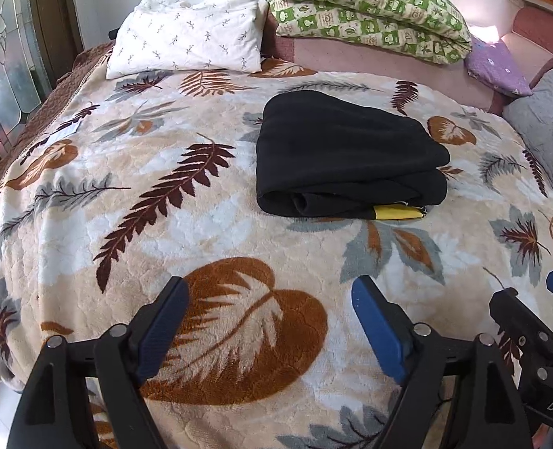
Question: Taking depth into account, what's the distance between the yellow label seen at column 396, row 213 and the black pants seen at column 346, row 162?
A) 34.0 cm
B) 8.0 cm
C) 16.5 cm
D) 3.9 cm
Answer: B)

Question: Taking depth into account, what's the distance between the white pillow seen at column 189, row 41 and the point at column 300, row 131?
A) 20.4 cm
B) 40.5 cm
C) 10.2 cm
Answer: B)

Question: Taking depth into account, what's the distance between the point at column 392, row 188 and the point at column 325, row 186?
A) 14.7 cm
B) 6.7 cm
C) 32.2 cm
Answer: B)

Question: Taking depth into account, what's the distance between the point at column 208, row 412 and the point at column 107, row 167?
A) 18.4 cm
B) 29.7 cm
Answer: B)

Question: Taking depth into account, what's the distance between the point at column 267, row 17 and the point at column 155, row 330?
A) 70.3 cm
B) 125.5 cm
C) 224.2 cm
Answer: A)

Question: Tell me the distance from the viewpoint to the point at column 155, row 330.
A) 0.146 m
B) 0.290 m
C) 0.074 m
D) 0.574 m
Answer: C)

